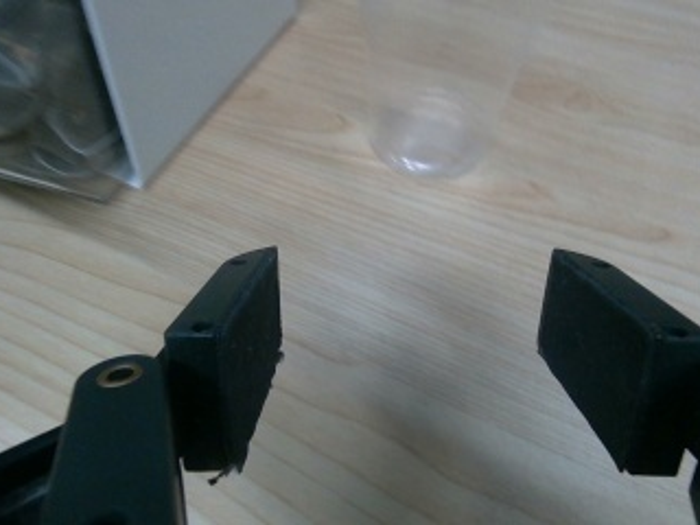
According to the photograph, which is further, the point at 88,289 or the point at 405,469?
the point at 88,289

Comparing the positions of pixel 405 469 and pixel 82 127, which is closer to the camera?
pixel 405 469

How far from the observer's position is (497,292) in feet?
0.532

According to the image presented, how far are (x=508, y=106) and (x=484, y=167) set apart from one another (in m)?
0.040

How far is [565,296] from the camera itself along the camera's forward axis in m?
0.091

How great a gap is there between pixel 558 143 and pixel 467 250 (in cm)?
7.0

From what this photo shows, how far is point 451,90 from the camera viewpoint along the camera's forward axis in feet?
0.700

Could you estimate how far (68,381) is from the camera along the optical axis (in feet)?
0.486

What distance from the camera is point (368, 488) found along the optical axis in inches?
5.16

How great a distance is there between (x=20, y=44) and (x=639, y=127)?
0.226 m

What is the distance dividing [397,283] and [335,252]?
2.5cm

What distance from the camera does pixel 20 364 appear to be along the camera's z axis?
15.1 cm

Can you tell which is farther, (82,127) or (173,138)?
(173,138)

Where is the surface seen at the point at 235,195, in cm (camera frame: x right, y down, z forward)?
(-4.4, -2.6, 18.5)

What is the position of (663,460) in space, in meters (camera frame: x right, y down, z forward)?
(0.049, 0.031, 0.072)

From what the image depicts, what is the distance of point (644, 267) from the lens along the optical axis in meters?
0.166

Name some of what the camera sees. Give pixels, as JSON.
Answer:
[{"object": "clear plastic cup", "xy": [442, 97]}]

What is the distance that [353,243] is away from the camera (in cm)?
17.3
